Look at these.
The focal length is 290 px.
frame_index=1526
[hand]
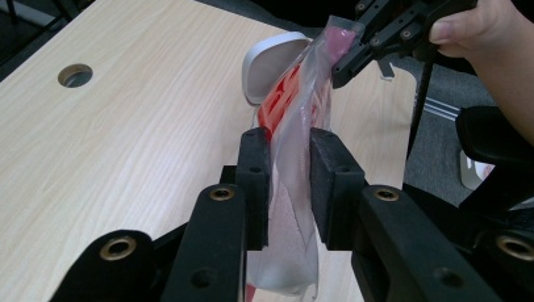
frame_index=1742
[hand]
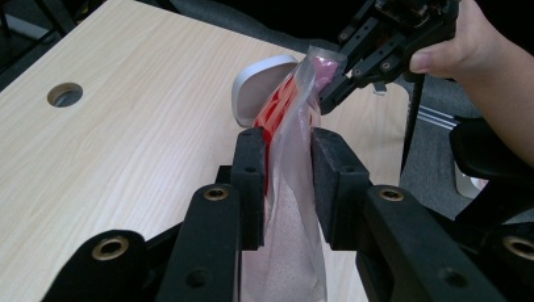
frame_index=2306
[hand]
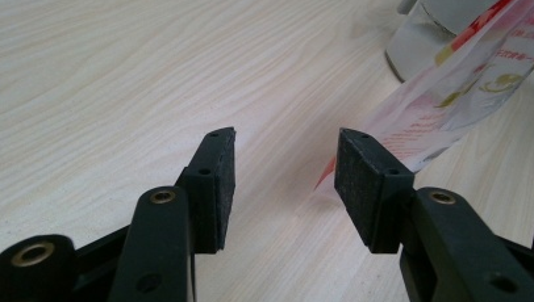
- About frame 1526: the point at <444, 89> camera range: 1.359 m.
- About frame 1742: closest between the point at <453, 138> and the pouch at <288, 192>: The pouch at <288, 192>.
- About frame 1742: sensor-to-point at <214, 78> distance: 0.480 m.
